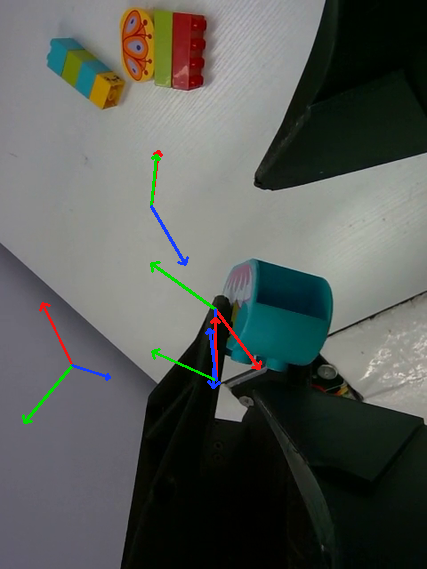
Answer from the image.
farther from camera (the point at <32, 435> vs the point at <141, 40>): point at <32, 435>
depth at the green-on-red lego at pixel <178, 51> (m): 0.336
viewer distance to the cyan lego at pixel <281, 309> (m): 0.131
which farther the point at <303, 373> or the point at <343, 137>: point at <303, 373>
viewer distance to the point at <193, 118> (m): 0.398
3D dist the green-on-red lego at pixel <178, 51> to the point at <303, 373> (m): 0.332
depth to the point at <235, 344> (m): 0.136
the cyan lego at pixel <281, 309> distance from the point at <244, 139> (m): 0.314
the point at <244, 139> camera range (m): 0.392
